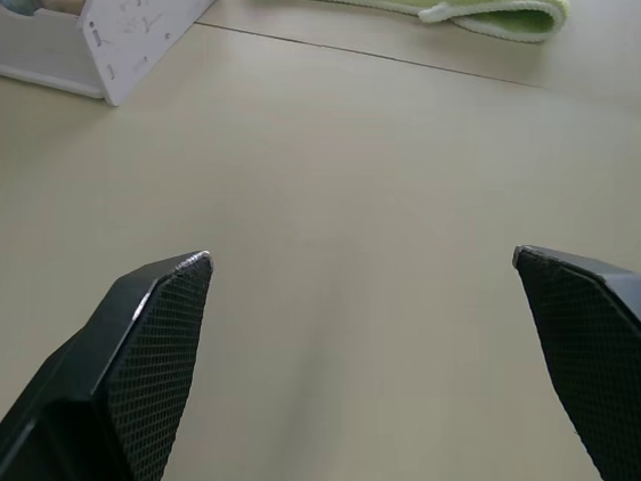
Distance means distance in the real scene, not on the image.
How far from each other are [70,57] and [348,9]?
249 mm

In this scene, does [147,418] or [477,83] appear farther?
[477,83]

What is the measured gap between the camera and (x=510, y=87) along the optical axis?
365 millimetres

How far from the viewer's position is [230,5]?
1.381 ft

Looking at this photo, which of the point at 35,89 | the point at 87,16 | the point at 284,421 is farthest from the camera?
the point at 35,89

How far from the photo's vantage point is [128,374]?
0.203 ft

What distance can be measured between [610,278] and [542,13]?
0.422 metres

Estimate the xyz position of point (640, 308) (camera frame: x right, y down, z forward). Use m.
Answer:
(0.048, 0.010, 0.066)

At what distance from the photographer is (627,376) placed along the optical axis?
0.065 meters

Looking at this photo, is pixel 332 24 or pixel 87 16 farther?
pixel 332 24

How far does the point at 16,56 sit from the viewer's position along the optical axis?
1.069 ft

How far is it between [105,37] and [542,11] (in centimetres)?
37.2

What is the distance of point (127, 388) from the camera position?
0.202ft

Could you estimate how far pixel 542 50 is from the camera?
39.6 cm

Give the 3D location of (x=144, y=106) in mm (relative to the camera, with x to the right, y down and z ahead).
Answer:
(-134, -102, 335)

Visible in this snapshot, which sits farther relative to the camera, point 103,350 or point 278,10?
point 278,10

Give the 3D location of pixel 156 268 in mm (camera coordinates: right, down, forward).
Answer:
(-30, 5, 82)

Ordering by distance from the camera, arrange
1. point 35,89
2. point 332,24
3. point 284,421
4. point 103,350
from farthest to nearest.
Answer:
point 332,24 > point 35,89 > point 284,421 > point 103,350

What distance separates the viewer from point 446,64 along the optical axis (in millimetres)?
380

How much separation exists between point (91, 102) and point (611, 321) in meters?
0.365

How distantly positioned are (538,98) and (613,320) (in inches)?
13.50

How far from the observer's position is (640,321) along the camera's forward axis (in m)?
0.063

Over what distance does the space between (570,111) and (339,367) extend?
0.282m
